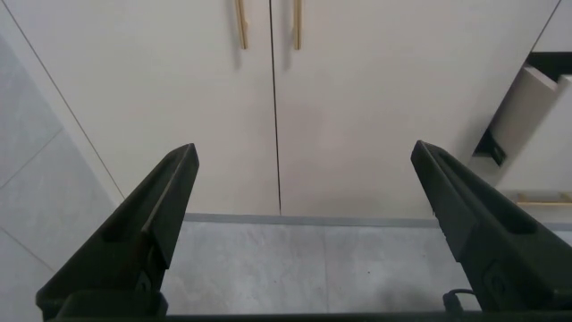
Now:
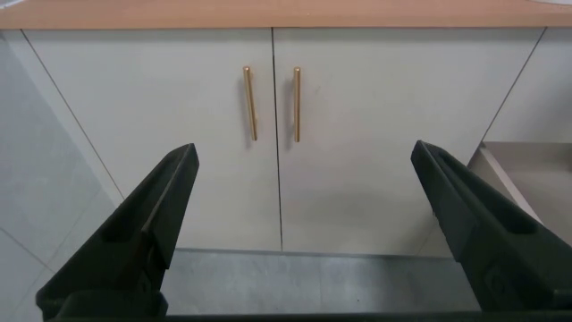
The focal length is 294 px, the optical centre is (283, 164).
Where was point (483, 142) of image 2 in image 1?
[528, 60]
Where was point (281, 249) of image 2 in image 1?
[279, 213]
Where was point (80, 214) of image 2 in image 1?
[35, 155]
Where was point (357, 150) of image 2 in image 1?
[372, 70]
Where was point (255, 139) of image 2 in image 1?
[244, 47]
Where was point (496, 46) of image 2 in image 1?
out of view
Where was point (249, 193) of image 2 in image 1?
[241, 135]
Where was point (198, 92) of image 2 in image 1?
out of view
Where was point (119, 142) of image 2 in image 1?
[79, 62]
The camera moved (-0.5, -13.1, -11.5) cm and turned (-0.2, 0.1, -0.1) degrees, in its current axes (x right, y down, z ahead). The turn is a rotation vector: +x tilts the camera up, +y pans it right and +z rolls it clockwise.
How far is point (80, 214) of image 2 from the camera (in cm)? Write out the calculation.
Match in image 1: (35, 155)
Lens distortion: small
Without the rotation = (35, 155) rotated by (0.2, -0.1, 0.1) degrees = (34, 154)
Shift in y = 154 - 214 = -60 px
Pixels from centre = 154 - 164 = -10 px
Depth = (focal length * move down - pixels from centre * move ahead) / shift = (294 * (-13.1) - (-10) * (-11.5)) / (-60) = (-3851.4 - 115) / (-60) = -3966.4 / (-60) = 66.1 cm
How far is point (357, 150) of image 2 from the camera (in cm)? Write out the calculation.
Match in image 1: (372, 70)
Lens distortion: small
Without the rotation = (372, 70) rotated by (0.2, -0.1, 0.1) degrees = (372, 69)
Shift in y = 69 - 150 = -81 px
Pixels from centre = 69 - 164 = -95 px
Depth = (focal length * move down - pixels from centre * move ahead) / shift = (294 * (-13.1) - (-95) * (-11.5)) / (-81) = (-3851.4 - 1092.5) / (-81) = -4943.9 / (-81) = 61.0 cm
